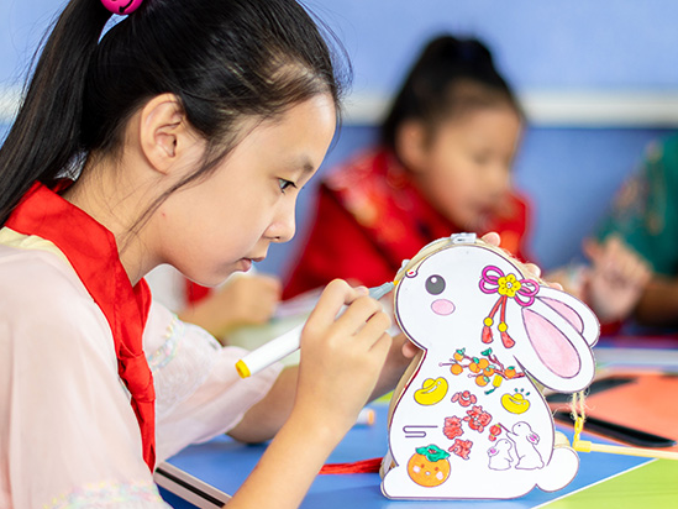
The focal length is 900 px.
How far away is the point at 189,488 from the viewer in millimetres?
784

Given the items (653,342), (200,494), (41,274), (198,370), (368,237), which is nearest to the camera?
(41,274)

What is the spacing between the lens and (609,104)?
1.83m

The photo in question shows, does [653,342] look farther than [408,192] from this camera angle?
No

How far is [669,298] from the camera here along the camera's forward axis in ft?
5.25

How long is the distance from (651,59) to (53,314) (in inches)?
61.2

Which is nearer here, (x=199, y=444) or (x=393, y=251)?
(x=199, y=444)

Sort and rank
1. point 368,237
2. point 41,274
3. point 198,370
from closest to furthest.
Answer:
point 41,274 < point 198,370 < point 368,237

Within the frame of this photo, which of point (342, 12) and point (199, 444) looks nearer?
point (199, 444)

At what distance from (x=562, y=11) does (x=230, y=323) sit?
98 cm

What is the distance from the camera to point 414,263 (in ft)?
2.38

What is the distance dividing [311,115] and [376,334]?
0.19m

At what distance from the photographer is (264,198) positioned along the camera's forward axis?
2.36 feet

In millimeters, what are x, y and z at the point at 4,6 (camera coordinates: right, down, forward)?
(-722, -534, 1967)

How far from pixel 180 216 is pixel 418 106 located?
1092 millimetres

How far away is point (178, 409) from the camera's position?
884mm

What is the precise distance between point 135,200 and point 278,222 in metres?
0.12

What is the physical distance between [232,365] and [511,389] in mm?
327

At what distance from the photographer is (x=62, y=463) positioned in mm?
585

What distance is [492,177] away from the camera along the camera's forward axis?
5.58 ft

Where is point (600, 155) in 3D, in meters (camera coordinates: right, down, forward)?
(0.55, -0.21, 1.89)

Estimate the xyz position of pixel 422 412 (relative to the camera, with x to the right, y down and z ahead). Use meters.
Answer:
(0.07, 0.12, 0.71)

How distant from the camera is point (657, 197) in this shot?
5.75 ft
